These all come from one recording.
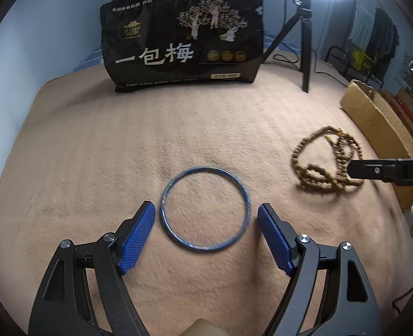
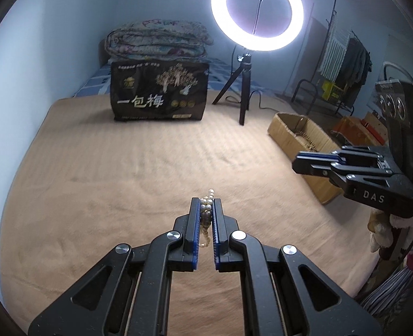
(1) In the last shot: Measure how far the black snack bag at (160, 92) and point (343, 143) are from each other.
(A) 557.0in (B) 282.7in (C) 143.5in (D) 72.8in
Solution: D
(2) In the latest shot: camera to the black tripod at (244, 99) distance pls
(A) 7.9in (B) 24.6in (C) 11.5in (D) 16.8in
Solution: D
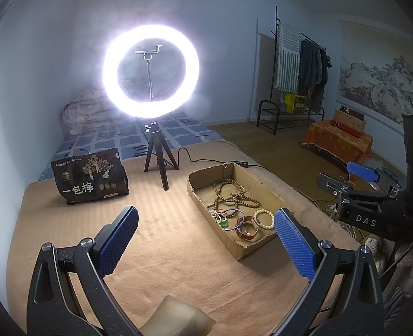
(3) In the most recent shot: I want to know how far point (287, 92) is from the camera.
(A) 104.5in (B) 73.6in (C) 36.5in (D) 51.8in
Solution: B
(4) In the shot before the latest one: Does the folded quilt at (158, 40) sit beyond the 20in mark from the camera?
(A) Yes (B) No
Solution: A
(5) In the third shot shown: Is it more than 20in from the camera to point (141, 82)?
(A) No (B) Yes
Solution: B
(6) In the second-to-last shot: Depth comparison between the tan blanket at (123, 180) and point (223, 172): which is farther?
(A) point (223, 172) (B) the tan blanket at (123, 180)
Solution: A
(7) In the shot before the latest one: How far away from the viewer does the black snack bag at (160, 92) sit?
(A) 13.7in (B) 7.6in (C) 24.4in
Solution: A
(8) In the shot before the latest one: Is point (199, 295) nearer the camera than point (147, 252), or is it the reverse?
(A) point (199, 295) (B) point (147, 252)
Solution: B
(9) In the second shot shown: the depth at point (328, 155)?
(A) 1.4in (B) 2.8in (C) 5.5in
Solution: C
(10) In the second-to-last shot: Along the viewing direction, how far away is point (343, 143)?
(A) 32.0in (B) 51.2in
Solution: B
